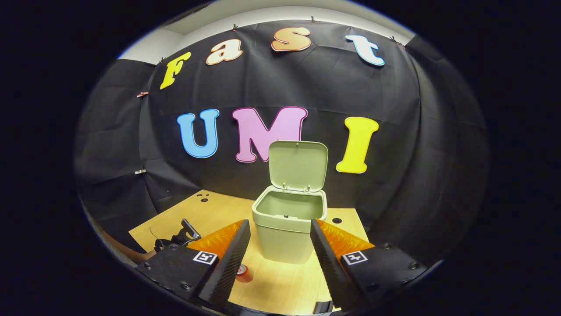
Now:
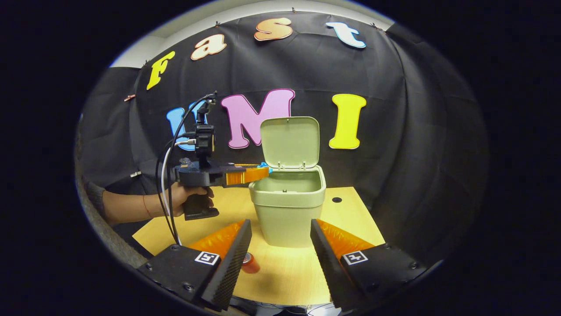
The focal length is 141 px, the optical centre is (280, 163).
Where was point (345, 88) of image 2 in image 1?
[359, 111]
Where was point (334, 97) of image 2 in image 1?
[346, 120]
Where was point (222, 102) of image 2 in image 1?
[233, 114]
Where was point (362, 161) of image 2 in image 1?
[367, 185]
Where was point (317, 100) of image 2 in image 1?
[329, 122]
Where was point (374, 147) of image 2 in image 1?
[381, 172]
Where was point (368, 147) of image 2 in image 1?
[375, 172]
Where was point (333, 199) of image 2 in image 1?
[333, 220]
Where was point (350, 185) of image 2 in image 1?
[352, 207]
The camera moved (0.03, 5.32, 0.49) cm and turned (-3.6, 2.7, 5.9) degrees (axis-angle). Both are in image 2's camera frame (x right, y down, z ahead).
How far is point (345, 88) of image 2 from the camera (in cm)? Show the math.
Match in image 1: (359, 111)
Lens distortion: too large to triangulate
Estimated depth ≈ 50.1 cm
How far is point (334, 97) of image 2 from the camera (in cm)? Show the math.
Match in image 1: (346, 120)
Lens distortion: too large to triangulate
Estimated depth ≈ 52.7 cm
